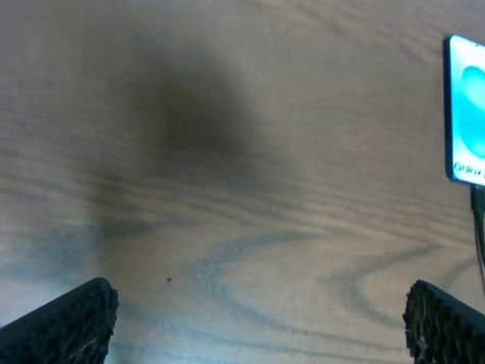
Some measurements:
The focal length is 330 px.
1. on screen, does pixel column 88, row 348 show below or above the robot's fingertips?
In the photo, pixel column 88, row 348 is below the robot's fingertips.
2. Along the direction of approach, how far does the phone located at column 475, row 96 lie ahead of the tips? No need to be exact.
Along the tool axis, the phone located at column 475, row 96 sits beyond the tool tip by 27 centimetres.
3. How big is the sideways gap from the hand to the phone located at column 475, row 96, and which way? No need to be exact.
Measured left/right from the fingertips, the phone located at column 475, row 96 sits 21 centimetres right.
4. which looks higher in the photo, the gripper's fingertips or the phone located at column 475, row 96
The phone located at column 475, row 96 is higher in the photo.
